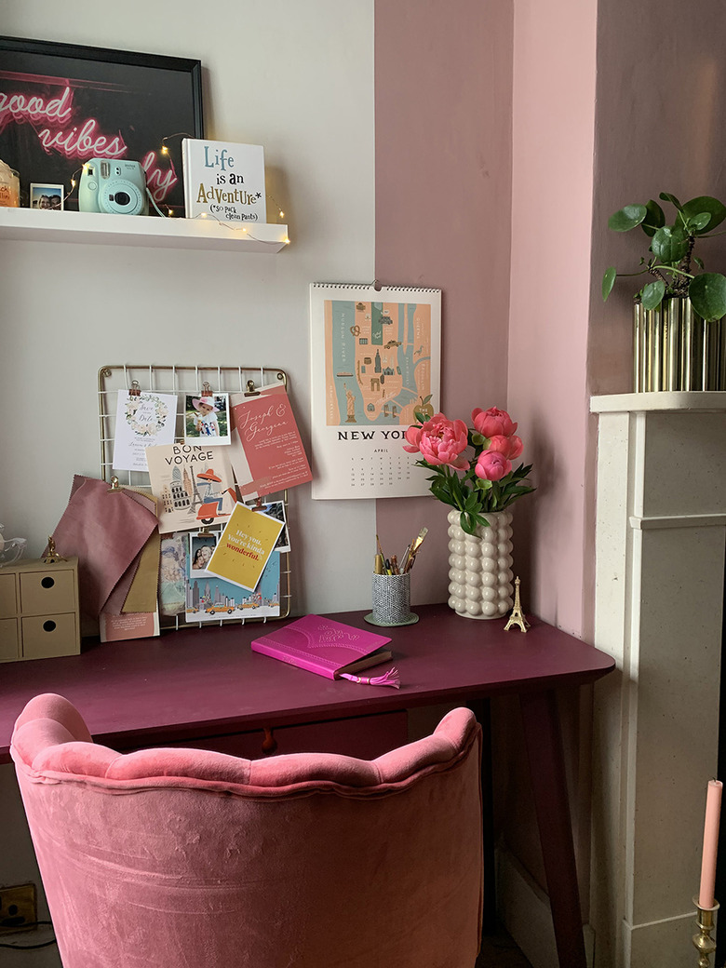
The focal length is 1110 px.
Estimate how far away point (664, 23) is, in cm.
180.8
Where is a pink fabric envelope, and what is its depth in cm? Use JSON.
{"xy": [102, 536], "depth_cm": 184.0}
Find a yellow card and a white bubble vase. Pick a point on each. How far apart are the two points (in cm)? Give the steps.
Yellow card: pixel (245, 547), depth: about 192.5 cm
White bubble vase: pixel (481, 567), depth: about 193.3 cm
Gap in the image plane: about 41.3 cm
Depth gap = 193.3 - 192.5 = 0.8 cm
Distance = sqrt(gap in the image plane^2 + depth gap^2) = sqrt(41.3^2 + 0.8^2) = 41.3 cm
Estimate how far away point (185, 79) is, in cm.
184.3
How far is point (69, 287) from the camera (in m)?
1.837
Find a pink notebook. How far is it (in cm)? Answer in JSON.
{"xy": [324, 646], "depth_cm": 175.6}
